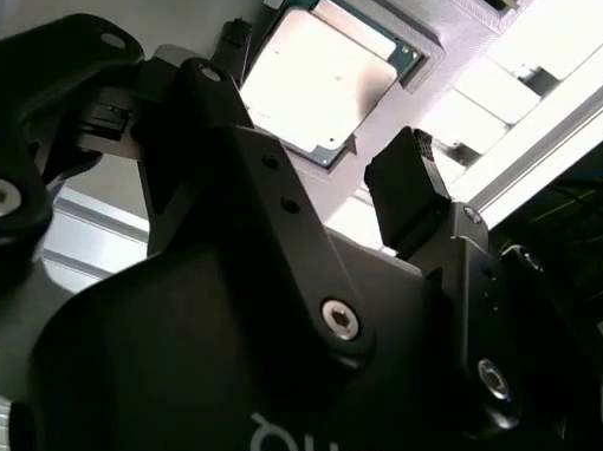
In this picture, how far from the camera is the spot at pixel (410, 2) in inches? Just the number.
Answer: 5.8
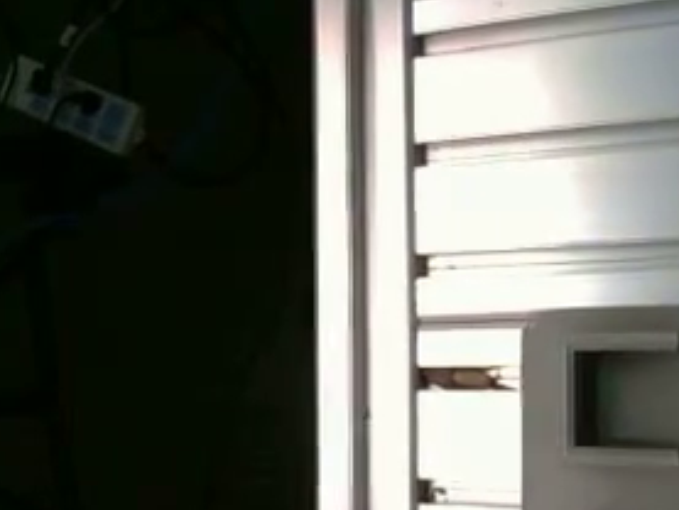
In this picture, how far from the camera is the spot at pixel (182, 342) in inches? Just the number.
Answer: 52.4
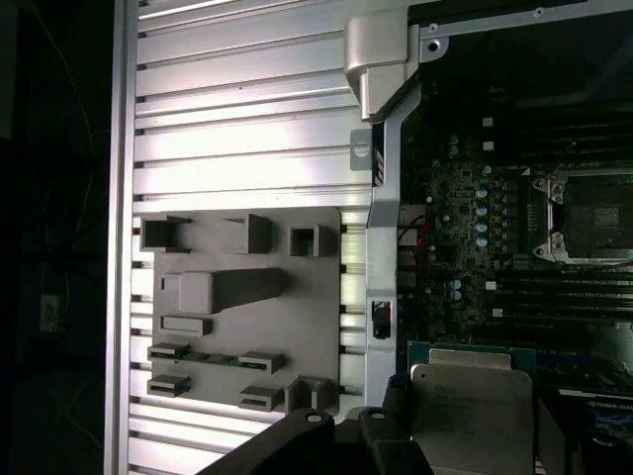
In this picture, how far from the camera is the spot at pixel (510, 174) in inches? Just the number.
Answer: 12.5
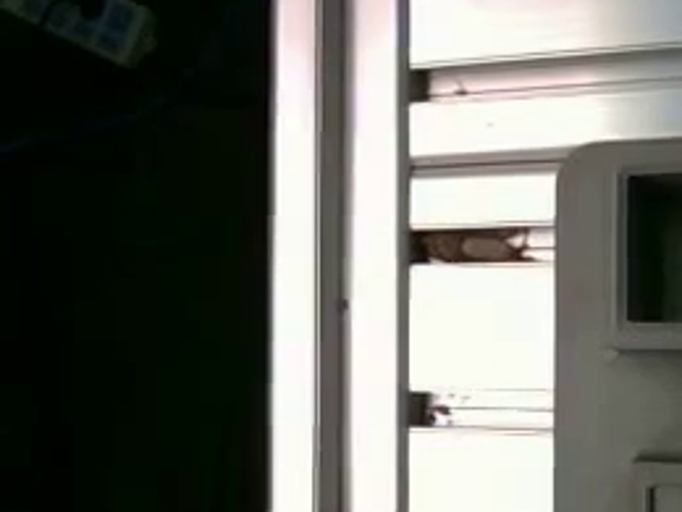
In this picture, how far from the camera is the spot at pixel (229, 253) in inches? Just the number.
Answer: 46.5
